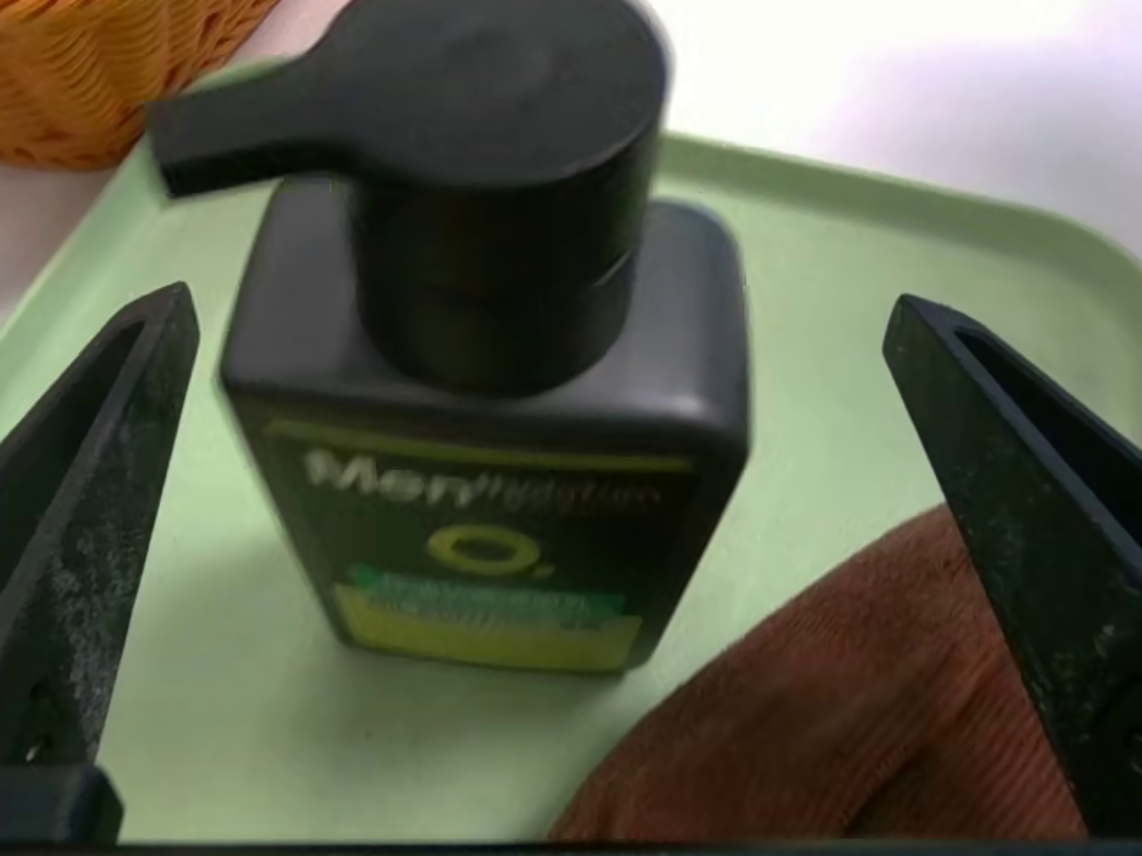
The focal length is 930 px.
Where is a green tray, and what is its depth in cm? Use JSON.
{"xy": [285, 737], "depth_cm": 18.0}
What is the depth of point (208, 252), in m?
0.250
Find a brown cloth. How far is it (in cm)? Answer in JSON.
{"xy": [854, 729], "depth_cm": 12.0}
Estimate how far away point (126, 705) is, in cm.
18.4
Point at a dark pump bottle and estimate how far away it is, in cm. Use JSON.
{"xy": [484, 373], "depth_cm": 10.0}
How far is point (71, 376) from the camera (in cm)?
9.9
